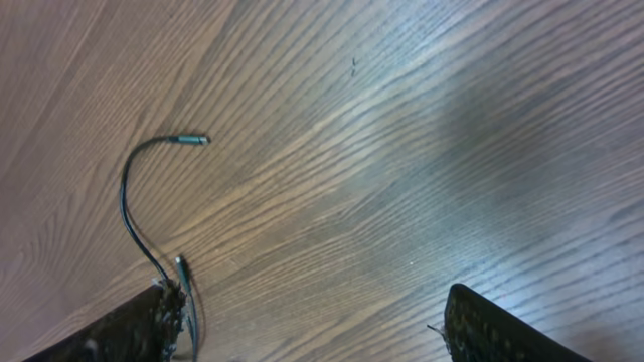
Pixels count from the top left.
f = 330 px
What's the camera's distance to the point at (63, 178) in cm? Use a full sentence. -> The point at (63, 178) is at a depth of 41cm.
Distance of the point at (604, 208) from the lens in cm? Use a full sentence. -> The z-distance from the camera to the point at (604, 208) is 22cm.
Distance of the point at (270, 181) relative to the point at (63, 178) in cm? Use a full sentence. -> Going straight from the point at (63, 178) to the point at (270, 181) covers 30cm.
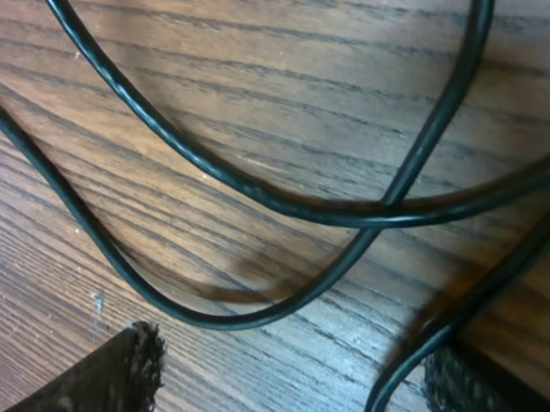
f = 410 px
What's the camera's distance to the point at (528, 182) in cm? Use a full sentence. -> The point at (528, 182) is at a depth of 8cm.
Distance of the point at (481, 244) from the lens in cm? Use a full sentence. -> The z-distance from the camera to the point at (481, 244) is 9cm.
Distance of the point at (395, 83) relative to the point at (34, 75) in cm? Use a full sentence. -> Going straight from the point at (34, 75) to the point at (395, 83) covers 11cm.
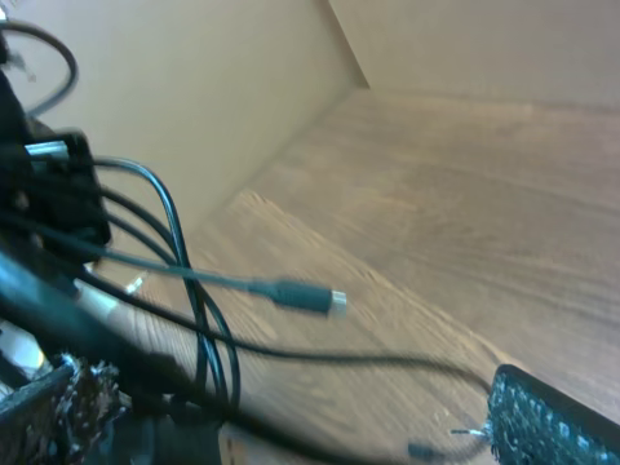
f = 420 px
What's the camera's distance to the point at (332, 328) in cm? Use a full sentence. -> The point at (332, 328) is at a depth of 56cm.
Distance of the point at (330, 163) from the lens in cm? Use a full sentence. -> The z-distance from the camera to the point at (330, 163) is 87cm.
Distance of the point at (345, 363) relative to the point at (309, 366) in cm? Use a full sentence. -> Going straight from the point at (309, 366) to the point at (345, 363) covers 5cm.
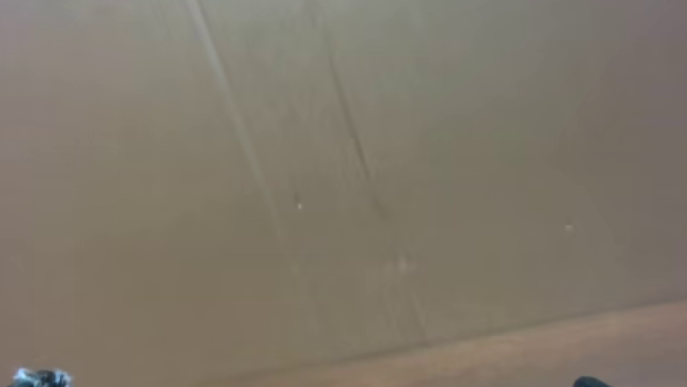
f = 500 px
What's the camera's distance to the point at (667, 232) in cm? Use a full sentence. -> The point at (667, 232) is at a depth of 52cm.
Distance of the point at (167, 100) from the lens in cm? Use a full sentence. -> The z-distance from the camera to the point at (167, 100) is 64cm.
Distance of the point at (167, 100) relative to the point at (667, 232) in cm? Use a full sentence. -> Going straight from the point at (667, 232) to the point at (167, 100) covers 60cm.
